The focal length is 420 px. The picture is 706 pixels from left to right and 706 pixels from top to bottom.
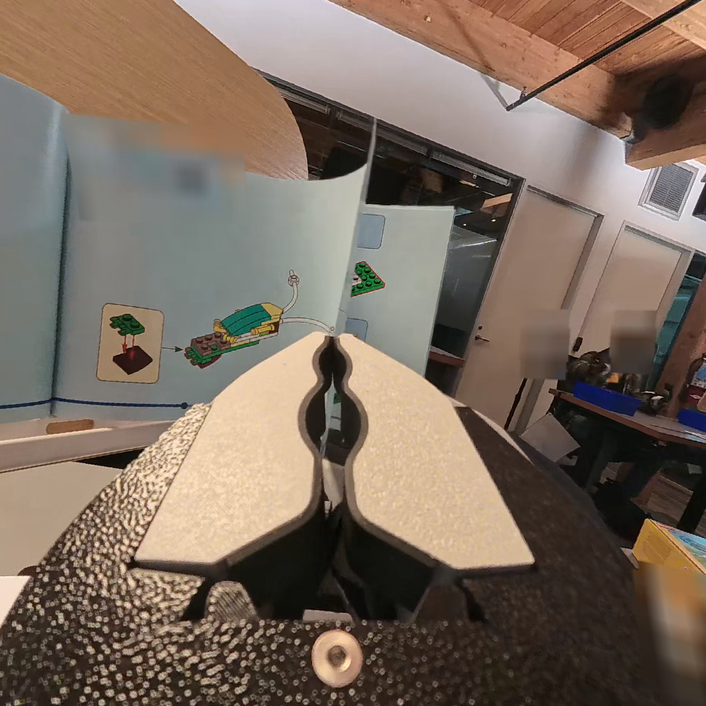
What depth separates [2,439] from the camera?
146 mm

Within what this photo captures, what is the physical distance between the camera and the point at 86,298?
0.588 feet

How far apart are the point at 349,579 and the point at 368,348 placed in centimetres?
10.4

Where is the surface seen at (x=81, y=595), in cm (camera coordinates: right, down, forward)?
(-3.9, 3.5, 5.6)

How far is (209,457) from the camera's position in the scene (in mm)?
79

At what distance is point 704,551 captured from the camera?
0.565 meters

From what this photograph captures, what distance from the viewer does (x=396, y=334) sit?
0.215 metres

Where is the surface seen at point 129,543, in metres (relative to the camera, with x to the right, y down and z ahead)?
(-0.036, 0.030, 0.063)

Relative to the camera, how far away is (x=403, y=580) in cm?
6.8

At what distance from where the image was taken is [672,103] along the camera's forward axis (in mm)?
3754

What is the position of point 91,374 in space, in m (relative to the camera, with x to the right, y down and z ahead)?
(-0.119, 0.010, 0.181)

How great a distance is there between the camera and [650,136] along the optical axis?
4.104 metres

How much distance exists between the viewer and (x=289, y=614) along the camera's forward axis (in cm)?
19.2
